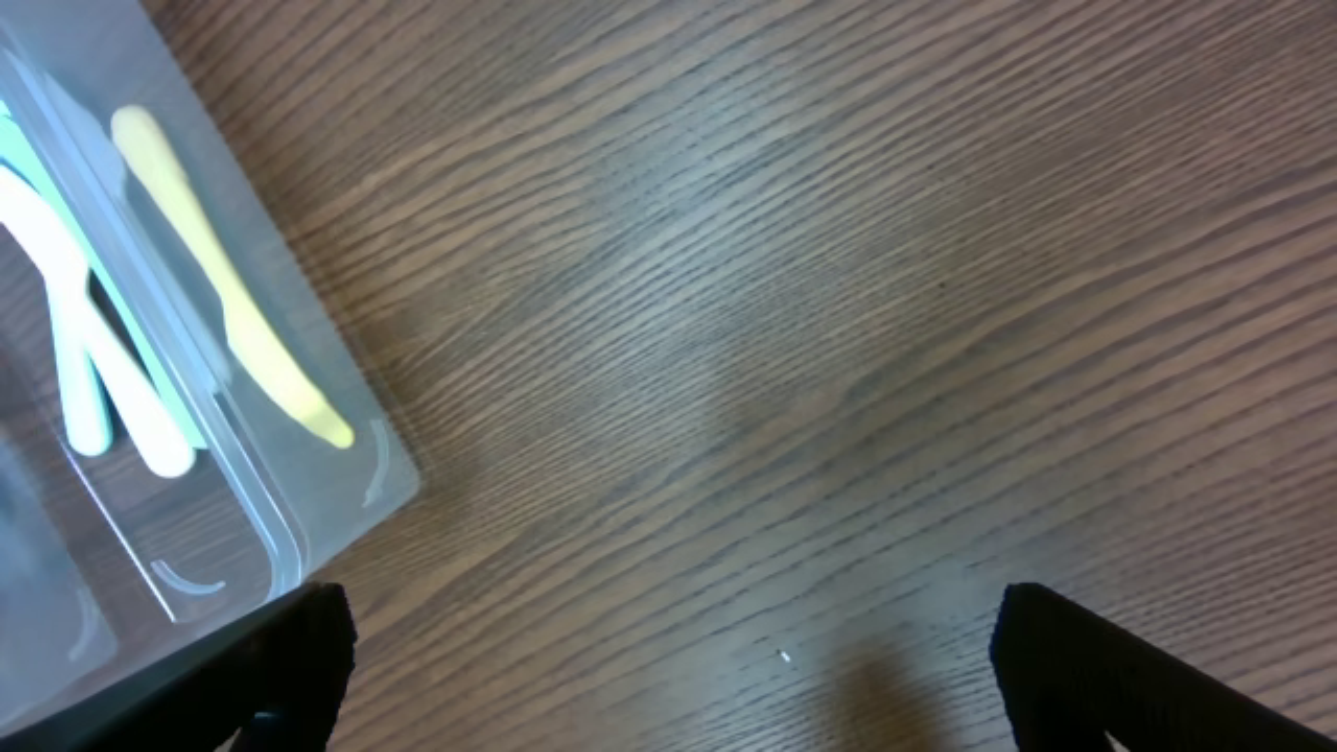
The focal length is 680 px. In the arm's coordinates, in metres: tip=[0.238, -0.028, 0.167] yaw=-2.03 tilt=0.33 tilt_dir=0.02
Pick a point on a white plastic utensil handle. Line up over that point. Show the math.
White plastic utensil handle: at (30, 218)
Going straight down, the gripper lands at: (734, 401)
Offset right in the image ≈ -0.319 m
Offset up in the image ≈ 0.075 m
Image right, in the arm's axes = (cos(yaw), sin(yaw)) = (cos(-2.03), sin(-2.03)) = (-0.443, -0.896)
Image up, in the arm's axes = (-sin(yaw), cos(yaw)) = (0.896, -0.443)
Move = offset right · image right + offset up · image up = -0.319 · (-0.443, -0.896) + 0.075 · (0.896, -0.443) = (0.209, 0.253) m
Target = tip + move = (0.238, -0.028) + (0.209, 0.253) = (0.447, 0.225) m
Length of the move = √(0.209² + 0.253²) = 0.328 m
Already lined up (within 0.02 m)? 0.328 ≥ 0.02, so no
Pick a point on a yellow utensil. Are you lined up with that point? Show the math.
Yellow utensil: at (262, 354)
Going straight down, the gripper lands at: (734, 401)
Offset right in the image ≈ -0.202 m
Offset up in the image ≈ 0.016 m
Image right, in the arm's axes = (cos(yaw), sin(yaw)) = (cos(-2.03), sin(-2.03)) = (-0.443, -0.896)
Image up, in the arm's axes = (-sin(yaw), cos(yaw)) = (0.896, -0.443)
Move = offset right · image right + offset up · image up = -0.202 · (-0.443, -0.896) + 0.016 · (0.896, -0.443) = (0.104, 0.174) m
Target = tip + move = (0.238, -0.028) + (0.104, 0.174) = (0.342, 0.146) m
Length of the move = √(0.104² + 0.174²) = 0.203 m
Lined up (within 0.02 m)? 0.203 ≥ 0.02, so no
